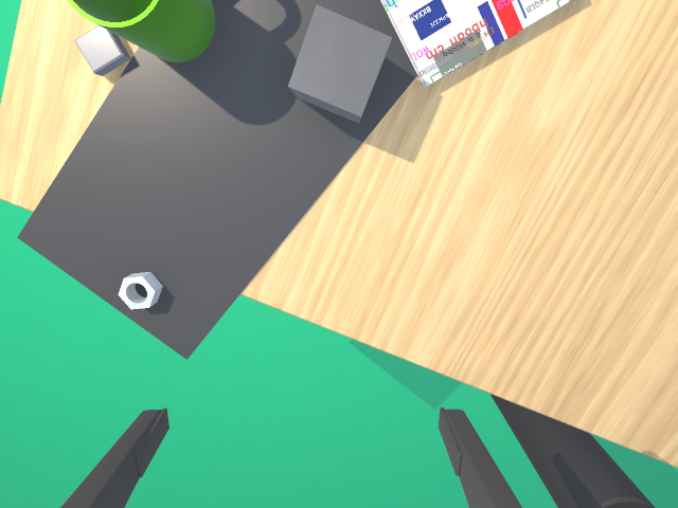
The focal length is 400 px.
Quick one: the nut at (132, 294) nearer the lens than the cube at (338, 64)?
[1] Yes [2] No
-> [2]
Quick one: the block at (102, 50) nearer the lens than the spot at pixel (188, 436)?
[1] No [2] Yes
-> [2]
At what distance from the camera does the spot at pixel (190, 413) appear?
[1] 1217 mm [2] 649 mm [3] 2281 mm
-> [1]
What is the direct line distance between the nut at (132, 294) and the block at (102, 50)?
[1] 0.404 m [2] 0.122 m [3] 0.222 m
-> [3]
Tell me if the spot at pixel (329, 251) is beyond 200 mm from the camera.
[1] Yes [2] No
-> [1]
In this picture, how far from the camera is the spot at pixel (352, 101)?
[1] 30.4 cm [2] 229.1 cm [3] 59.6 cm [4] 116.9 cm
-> [1]
